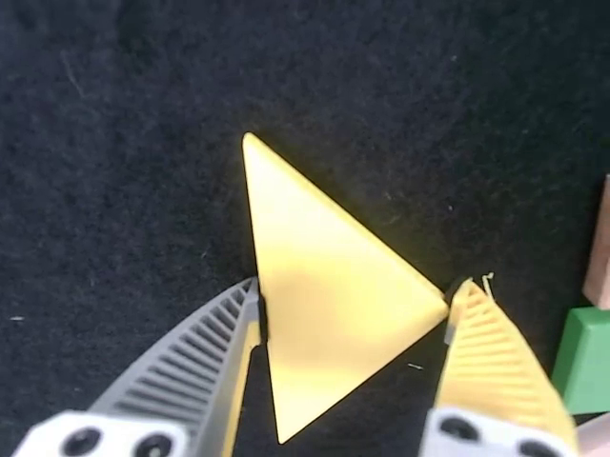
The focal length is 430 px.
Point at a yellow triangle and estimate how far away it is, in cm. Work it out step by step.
Location: (348, 305)
Edge pixels: (261, 288), (415, 269)
Span in the image = √((415 - 261)² + (288 - 269)²) = 155 px
Real span ≈ 4.1 cm
Distance = focal length × real span / span in the image = 430 × 4.1 / 155 = 11.4 cm
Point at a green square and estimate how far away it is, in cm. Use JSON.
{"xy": [581, 373], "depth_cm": 12.5}
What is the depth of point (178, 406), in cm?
8.1
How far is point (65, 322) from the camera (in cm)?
12.7
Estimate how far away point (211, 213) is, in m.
0.110
